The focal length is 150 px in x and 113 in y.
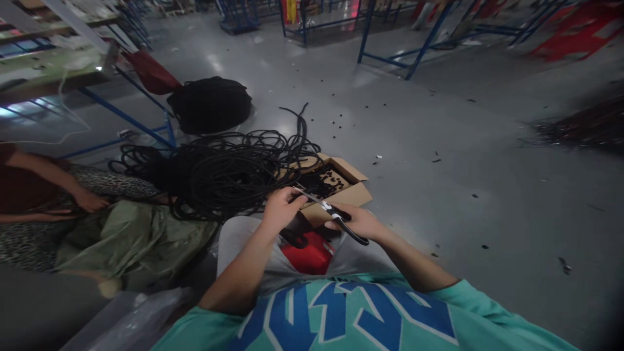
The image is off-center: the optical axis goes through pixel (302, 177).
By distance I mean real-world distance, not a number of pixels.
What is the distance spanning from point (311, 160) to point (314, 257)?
80.1 centimetres

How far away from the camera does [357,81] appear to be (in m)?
1.852

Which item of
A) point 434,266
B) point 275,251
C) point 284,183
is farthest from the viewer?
point 284,183

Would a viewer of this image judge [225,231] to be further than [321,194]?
No

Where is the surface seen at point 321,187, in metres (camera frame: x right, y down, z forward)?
(0.129, 0.089, 1.045)

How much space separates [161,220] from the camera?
93.3cm

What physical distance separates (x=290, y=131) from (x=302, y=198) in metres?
1.283

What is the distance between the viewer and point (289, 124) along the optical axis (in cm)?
148.2

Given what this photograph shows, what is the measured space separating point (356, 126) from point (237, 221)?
1.414 meters

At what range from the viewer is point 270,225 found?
0.855ft

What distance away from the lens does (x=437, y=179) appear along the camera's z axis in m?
1.085

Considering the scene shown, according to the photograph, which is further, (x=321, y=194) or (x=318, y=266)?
(x=321, y=194)

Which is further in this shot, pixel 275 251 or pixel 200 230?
pixel 200 230

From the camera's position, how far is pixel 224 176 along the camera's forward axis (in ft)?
3.104

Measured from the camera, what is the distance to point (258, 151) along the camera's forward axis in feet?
4.200

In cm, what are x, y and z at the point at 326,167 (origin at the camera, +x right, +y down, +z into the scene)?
(17.4, -9.0, 111.7)

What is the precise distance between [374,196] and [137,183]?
142.3 cm

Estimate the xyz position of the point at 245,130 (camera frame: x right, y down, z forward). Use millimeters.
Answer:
(-553, -589, 1483)

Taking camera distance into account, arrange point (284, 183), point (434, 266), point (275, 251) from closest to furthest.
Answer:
point (434, 266), point (275, 251), point (284, 183)

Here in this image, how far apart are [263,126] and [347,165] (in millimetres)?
974

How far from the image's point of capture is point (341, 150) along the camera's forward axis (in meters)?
1.278

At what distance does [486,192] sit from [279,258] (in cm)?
143.8

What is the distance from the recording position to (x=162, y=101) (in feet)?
4.925
